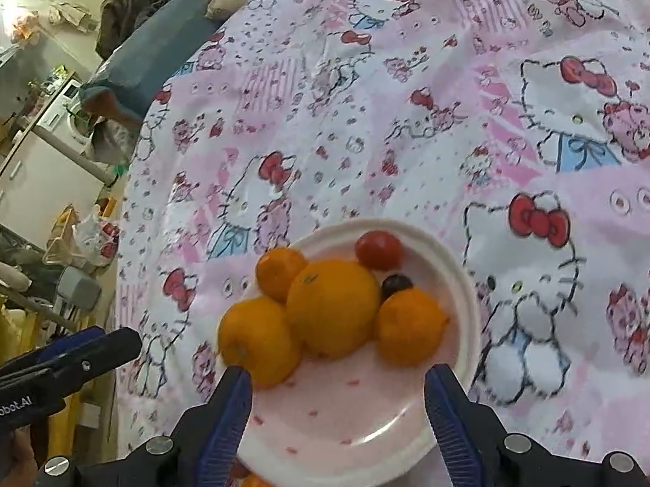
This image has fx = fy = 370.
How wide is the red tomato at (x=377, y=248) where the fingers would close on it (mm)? 33mm
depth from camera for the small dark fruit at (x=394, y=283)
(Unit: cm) 24.1cm
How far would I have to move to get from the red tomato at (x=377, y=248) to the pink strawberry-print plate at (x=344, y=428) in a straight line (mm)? 121mm
